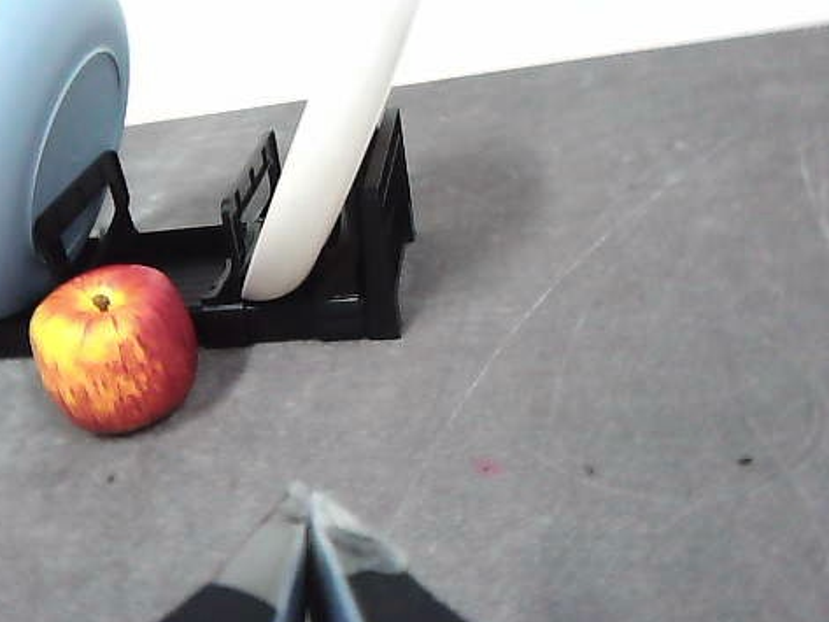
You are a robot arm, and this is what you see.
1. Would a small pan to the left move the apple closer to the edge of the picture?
no
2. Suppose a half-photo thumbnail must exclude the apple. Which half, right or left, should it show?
right
